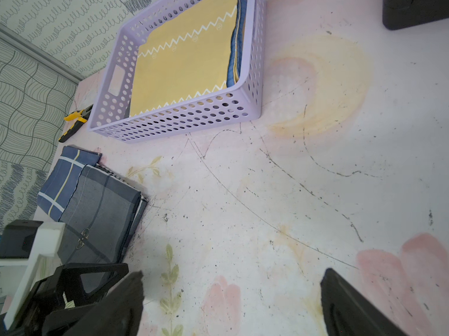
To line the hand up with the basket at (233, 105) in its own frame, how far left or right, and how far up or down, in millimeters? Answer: The gripper should go 3 millimeters right and 41 millimeters up.
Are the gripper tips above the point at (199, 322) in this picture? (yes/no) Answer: Yes.
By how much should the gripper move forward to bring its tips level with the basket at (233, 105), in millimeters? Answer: Roughly 208 millimeters.
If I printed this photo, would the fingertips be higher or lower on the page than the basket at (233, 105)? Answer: The fingertips are lower in the photo.
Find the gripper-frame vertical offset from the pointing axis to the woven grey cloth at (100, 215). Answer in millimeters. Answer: Move the gripper 175 millimeters down.
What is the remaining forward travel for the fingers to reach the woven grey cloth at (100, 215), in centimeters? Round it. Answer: 26 centimeters from the fingertips.
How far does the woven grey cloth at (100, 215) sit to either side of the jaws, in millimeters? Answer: Probably 271 millimeters left.
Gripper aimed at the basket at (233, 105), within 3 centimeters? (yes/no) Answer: No
